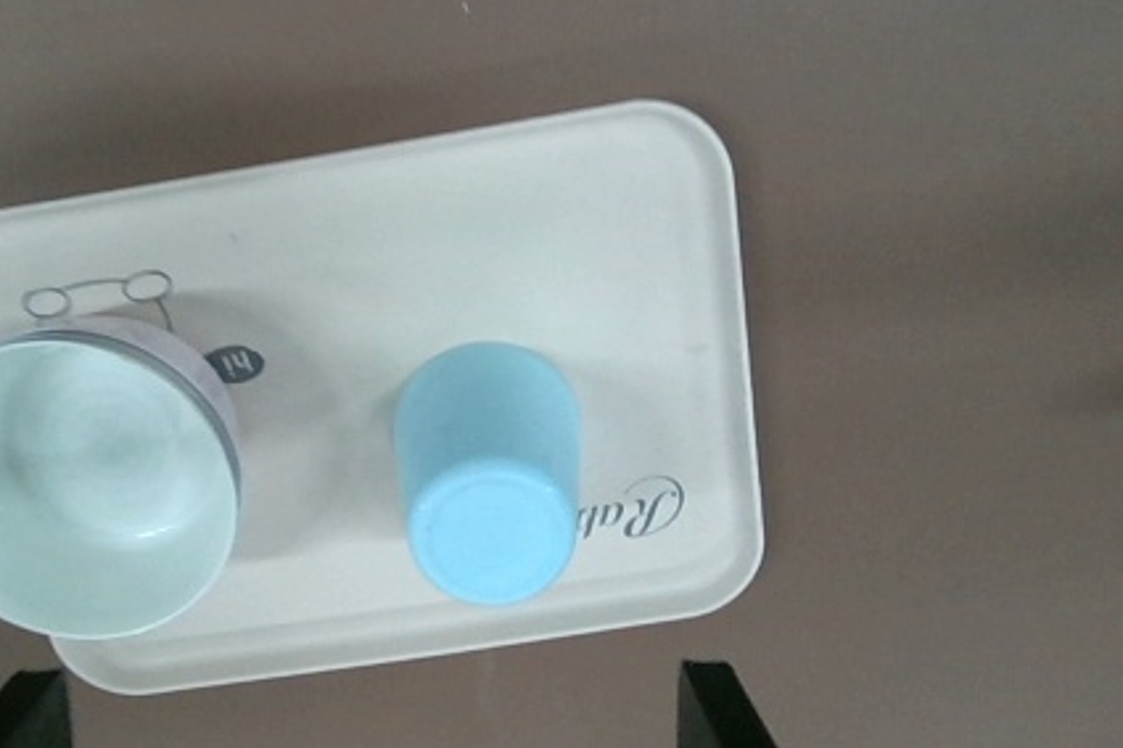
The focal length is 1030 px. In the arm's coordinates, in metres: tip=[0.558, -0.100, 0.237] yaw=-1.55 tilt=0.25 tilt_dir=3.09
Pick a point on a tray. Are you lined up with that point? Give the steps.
Tray: pixel (384, 244)
Going straight down, the gripper lands at: (427, 248)
Offset right in the picture ≈ -0.016 m
Offset up in the picture ≈ 0.002 m
Picture right, in the arm's axes = (cos(yaw), sin(yaw)) = (cos(-1.55), sin(-1.55)) = (0.021, -1.000)
Picture up, in the arm's axes = (-sin(yaw), cos(yaw)) = (1.000, 0.021)
Move = offset right * picture right + offset up * picture up = -0.016 * (0.021, -1.000) + 0.002 * (1.000, 0.021) = (0.002, 0.016) m
New position = tip + move = (0.558, -0.100) + (0.002, 0.016) = (0.560, -0.084) m
Length of the move = sqrt(0.002^2 + 0.016^2) = 0.016 m
Lined up (within 0.02 m)? 0.016 < 0.02, so yes
